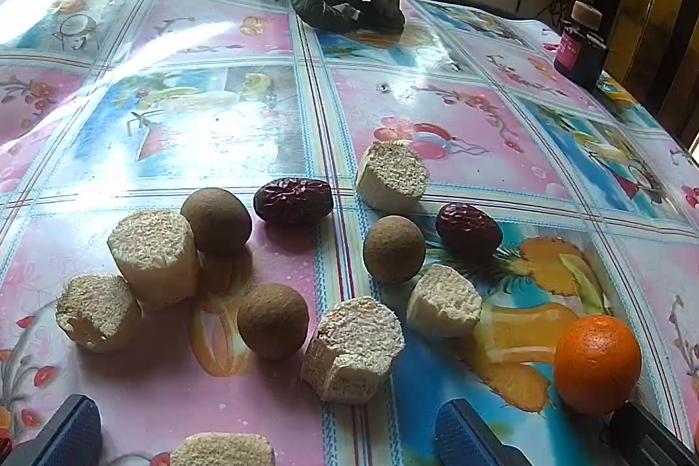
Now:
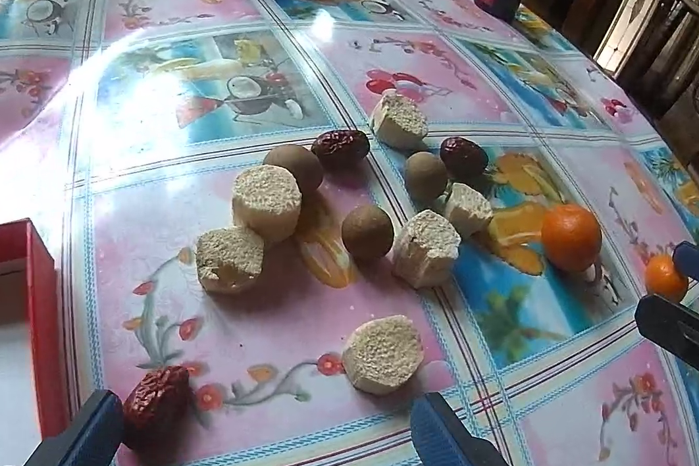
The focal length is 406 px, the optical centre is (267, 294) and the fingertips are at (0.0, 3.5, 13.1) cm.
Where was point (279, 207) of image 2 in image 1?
[147, 260]
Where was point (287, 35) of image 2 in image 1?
[308, 73]
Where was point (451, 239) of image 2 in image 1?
[386, 344]
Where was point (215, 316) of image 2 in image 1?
[73, 371]
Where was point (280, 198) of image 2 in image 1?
[154, 250]
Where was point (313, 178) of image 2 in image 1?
[234, 232]
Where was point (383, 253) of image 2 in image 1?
[292, 346]
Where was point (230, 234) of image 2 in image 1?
[101, 283]
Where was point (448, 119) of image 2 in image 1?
[471, 183]
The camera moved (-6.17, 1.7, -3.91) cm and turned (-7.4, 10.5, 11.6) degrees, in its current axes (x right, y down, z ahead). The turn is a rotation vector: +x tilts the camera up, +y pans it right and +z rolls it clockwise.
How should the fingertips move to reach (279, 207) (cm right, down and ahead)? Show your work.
Same point in image 1: (147, 260)
Lens distortion: small
Without the rotation = (147, 260) rotated by (7.4, -10.5, -11.6) degrees = (47, 237)
Parallax in x = 47 - 279 = -232 px
Pixels from centre = 47 - 267 = -220 px
Depth = (focal length * move right - pixels from centre * move ahead) / parallax = (406 * (-6.17) - (-220) * (-3.91)) / (-232) = (-2505.02 - 860.2) / (-232) = -3365.22 / (-232) = 14.5 cm
Right of the camera = (x - centre x) * depth / focal length = (279 - 267) * 14.5 / 406 = 0.4 cm
Down from the camera = (y - centre y) * depth / focal length = (207 - 294) * 14.5 / 406 = -3.1 cm
Offset = (right, down, depth) - fingertips = (0.4, -3.1, 14.5) - (0.0, 3.5, 13.1) = (0.4, -6.6, 1.4) cm
Would the fingertips close on that exact spot? no
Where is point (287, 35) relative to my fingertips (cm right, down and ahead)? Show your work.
Same point in image 1: (308, 73)
Lens distortion: large, but it has little effect on this depth
Without the rotation = (308, 73) rotated by (7.4, -10.5, -11.6) degrees = (179, 1)
Parallax in x = 179 - 287 = -108 px
Pixels from centre = 179 - 267 = -88 px
Depth = (focal length * move right - pixels from centre * move ahead) / parallax = (406 * (-6.17) - (-88) * (-3.91)) / (-108) = (-2505.02 - 344.08) / (-108) = -2849.1 / (-108) = 26.4 cm
Right of the camera: about 1.5 cm
Down from the camera: about -19.7 cm
Offset = (right, down, depth) - fingertips = (1.5, -19.7, 26.4) - (0.0, 3.5, 13.1) = (1.5, -23.2, 13.3) cm
Would the fingertips close on that exact spot? no
